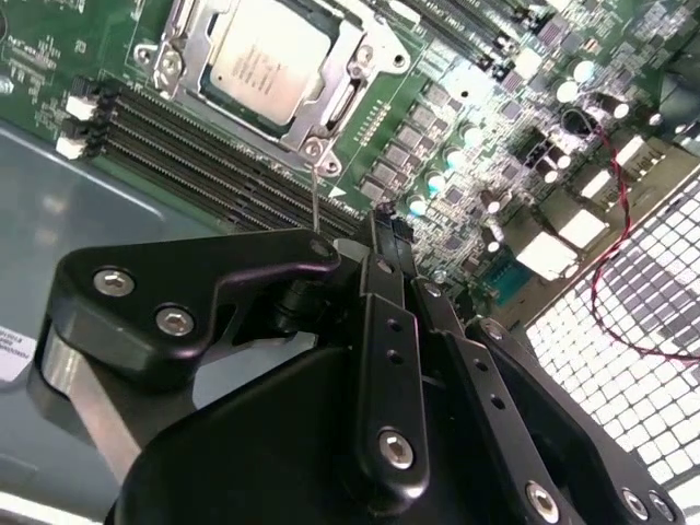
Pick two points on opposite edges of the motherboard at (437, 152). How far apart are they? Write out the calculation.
Physical size ≈ 26.5 cm
Opposite edges: (57, 152), (663, 152)
Size in the image = 663 - 57 = 606 px
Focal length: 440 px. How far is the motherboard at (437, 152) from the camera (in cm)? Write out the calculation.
Distance = focal length * physical size / size in the image = 440 * 26.5 / 606 = 19.2 cm
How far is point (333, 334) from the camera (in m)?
0.111
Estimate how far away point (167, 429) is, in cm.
6.2
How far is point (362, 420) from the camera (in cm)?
6.7
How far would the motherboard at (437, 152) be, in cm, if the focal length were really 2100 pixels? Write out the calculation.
Distance = focal length * physical size / size in the image = 2100 * 26.5 / 606 = 91.8 cm
